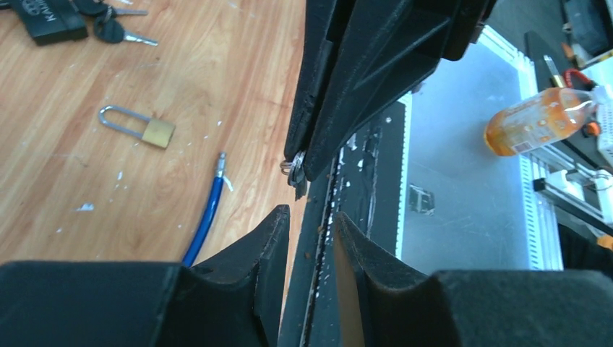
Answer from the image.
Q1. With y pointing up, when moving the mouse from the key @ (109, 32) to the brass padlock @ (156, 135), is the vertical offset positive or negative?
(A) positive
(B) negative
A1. B

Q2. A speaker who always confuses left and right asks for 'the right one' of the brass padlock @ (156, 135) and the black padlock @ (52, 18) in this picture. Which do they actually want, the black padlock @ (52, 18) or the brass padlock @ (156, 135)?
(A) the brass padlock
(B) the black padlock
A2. B

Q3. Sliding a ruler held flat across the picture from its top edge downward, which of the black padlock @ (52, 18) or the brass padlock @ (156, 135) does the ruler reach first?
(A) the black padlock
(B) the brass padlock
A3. A

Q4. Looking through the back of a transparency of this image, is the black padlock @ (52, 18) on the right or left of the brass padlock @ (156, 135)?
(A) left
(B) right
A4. B

